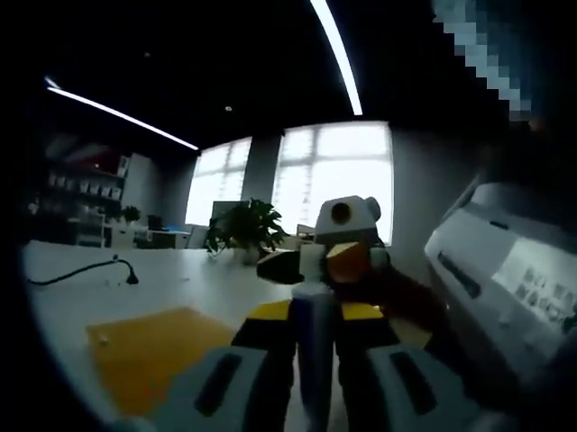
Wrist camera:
Q1. Depth estimate for the point at (304,166), please. In m, please. Leave out the unit.
A1. 3.04

Q2. Depth estimate for the point at (347,66), please. In m, please. Leave out the unit.
A2. 1.47

Q3. Depth estimate for the point at (306,217), please. In m, please. Leave out the unit.
A3. 2.92

Q4. Depth estimate for the point at (210,172), please. In m, please. Leave out the unit.
A4. 3.88

